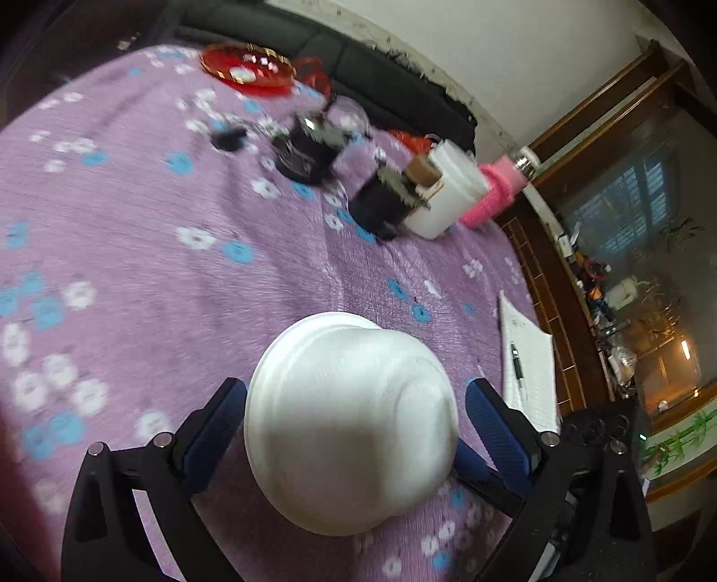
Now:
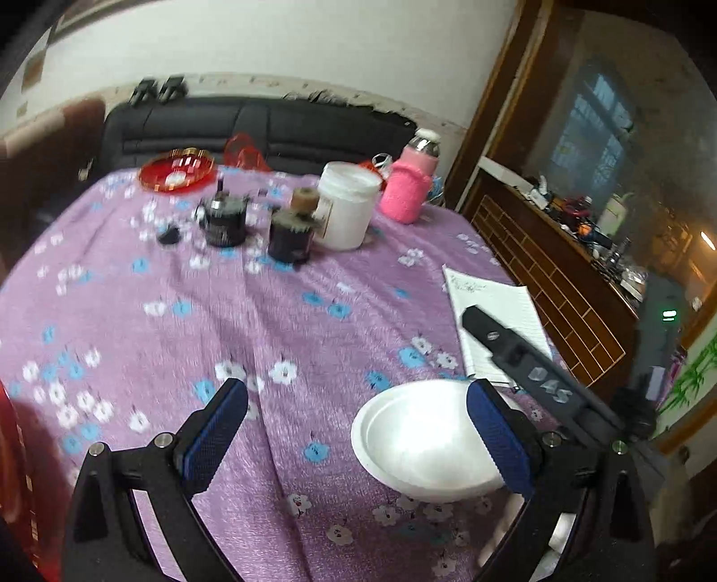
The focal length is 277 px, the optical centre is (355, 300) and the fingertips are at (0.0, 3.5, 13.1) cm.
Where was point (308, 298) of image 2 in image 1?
[393, 287]
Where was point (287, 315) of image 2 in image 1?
[372, 304]
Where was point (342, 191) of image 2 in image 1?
[462, 182]
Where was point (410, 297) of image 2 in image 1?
[473, 316]
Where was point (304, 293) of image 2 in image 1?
[389, 279]
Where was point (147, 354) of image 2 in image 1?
[173, 313]
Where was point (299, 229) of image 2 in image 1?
[407, 201]
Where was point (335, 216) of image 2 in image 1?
[436, 201]
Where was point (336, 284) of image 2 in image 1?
[423, 281]
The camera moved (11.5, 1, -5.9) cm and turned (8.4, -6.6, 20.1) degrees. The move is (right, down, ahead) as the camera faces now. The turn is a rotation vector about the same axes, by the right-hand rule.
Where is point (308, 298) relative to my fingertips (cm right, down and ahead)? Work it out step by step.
In image 1: (393, 287)
Lens distortion: small
Corrected for the turn = (393, 287) rotated by (-8.4, 6.6, -20.1) degrees = (426, 309)
Shift in x = 426 - 308 = 118 px
Pixels from centre = 426 - 355 = 71 px
Depth = (focal length * move right - pixels from centre * move ahead) / shift = (277 * 11.5 - 71 * (-5.9)) / 118 = (3185.5 - (-418.9)) / 118 = 3604.4 / 118 = 30.5 cm
Right of the camera = (x - centre x) * depth / focal length = (308 - 355) * 30.5 / 277 = -5.2 cm
Down from the camera = (y - centre y) * depth / focal length = (298 - 300) * 30.5 / 277 = -0.2 cm
Offset = (right, down, depth) - fingertips = (-5.2, -0.2, 30.5) - (0.0, 3.5, 13.1) = (-5.2, -3.7, 17.4) cm
Would closing now pinch that exact spot? no
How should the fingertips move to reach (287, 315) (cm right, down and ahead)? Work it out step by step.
In image 1: (372, 304)
Lens distortion: small
Corrected for the turn = (372, 304) rotated by (-8.4, 6.6, -20.1) degrees = (412, 333)
Shift in x = 412 - 287 = 125 px
Pixels from centre = 412 - 355 = 57 px
Depth = (focal length * move right - pixels from centre * move ahead) / shift = (277 * 11.5 - 57 * (-5.9)) / 125 = (3185.5 - (-336.3)) / 125 = 3521.8 / 125 = 28.2 cm
Right of the camera: about -7.1 cm
Down from the camera: about 1.6 cm
Offset = (right, down, depth) - fingertips = (-7.1, 1.6, 28.2) - (0.0, 3.5, 13.1) = (-7.1, -1.9, 15.1) cm
Would closing now pinch that exact spot? no
